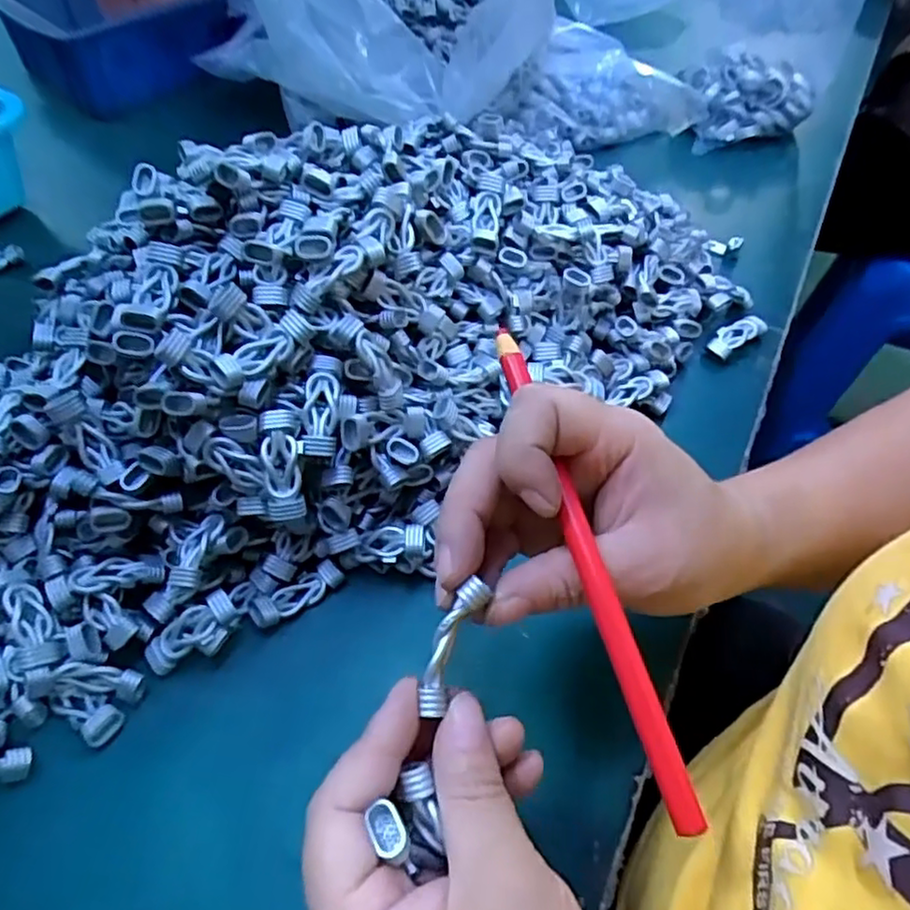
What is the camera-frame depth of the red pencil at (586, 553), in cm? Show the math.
Edges: (500, 329), (695, 837)
Physical size across the line of sight ≈ 17.4 cm
Apparent size = √((695 - 500)² + (837 - 329)²) = 544 px
Focal length ≈ 670 px
Depth = focal length × physical size / apparent size = 670 × 17.4 / 544 = 21.4 cm
